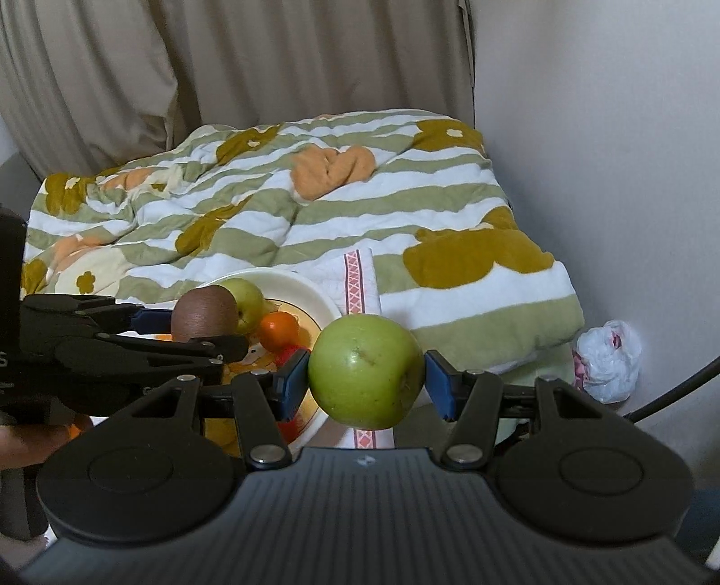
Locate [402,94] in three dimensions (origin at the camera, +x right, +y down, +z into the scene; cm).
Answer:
(15.8, -74.4, 122.9)

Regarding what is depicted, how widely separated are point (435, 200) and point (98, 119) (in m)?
1.399

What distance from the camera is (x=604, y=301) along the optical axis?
1.909 ft

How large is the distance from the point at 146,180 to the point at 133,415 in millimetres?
1155

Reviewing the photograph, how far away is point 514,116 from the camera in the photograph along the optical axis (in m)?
0.827

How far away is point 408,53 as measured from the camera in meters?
1.089

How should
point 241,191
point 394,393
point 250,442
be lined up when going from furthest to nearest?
1. point 241,191
2. point 394,393
3. point 250,442

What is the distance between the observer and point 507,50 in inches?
28.89

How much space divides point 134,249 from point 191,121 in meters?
0.753

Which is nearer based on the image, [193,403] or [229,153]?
[193,403]

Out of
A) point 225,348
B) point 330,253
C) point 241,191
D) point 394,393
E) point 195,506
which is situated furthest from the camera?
point 241,191

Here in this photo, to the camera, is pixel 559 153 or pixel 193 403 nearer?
pixel 193 403

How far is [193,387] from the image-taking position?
0.081 meters

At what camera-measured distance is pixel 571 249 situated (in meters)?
0.695

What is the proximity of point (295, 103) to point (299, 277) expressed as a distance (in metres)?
1.170

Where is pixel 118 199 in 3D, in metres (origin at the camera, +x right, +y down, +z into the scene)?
(-0.813, -0.256, 0.874)

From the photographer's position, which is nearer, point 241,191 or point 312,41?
point 241,191

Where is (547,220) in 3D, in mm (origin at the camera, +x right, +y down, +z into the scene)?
(485, -148, 786)

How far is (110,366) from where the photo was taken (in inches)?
4.30

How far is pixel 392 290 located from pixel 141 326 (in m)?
0.352

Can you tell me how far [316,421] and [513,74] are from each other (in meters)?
0.973

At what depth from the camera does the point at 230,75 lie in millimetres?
1081

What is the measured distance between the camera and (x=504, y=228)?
54.4 cm
